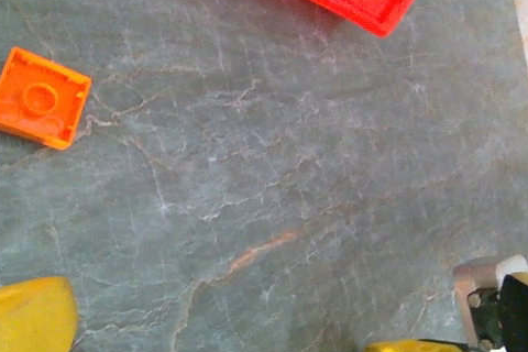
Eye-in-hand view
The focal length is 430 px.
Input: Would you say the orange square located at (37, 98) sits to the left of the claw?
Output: yes
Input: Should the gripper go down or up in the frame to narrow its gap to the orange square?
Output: up
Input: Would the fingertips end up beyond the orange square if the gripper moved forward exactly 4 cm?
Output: no
